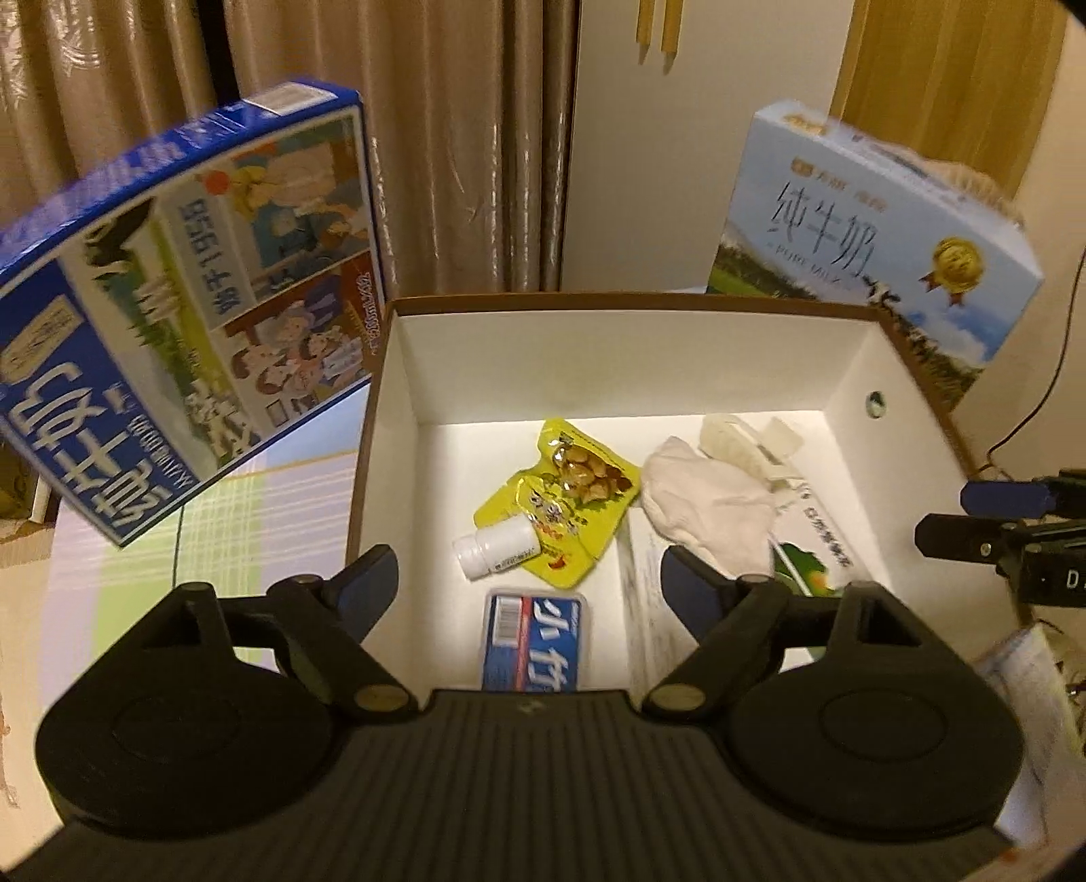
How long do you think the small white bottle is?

4.8 centimetres

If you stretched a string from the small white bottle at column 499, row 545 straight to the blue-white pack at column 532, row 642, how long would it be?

6.3 centimetres

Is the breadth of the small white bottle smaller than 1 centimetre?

nope

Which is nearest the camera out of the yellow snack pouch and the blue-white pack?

the blue-white pack

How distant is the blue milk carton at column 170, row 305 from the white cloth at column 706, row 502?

32.6 centimetres

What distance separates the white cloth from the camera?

27.6 centimetres

